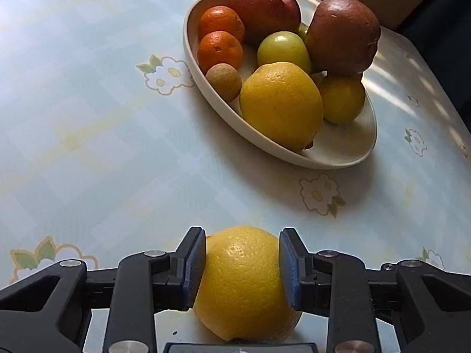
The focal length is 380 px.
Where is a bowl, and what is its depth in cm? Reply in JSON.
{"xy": [346, 145], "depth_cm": 33.2}
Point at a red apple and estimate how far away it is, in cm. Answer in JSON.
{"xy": [267, 8], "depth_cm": 31.2}
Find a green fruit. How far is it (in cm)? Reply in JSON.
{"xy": [284, 45], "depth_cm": 30.1}
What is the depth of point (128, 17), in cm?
29.7
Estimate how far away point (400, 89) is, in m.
0.502
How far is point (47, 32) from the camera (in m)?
0.242
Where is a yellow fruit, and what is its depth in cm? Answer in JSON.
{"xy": [281, 103], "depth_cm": 25.1}
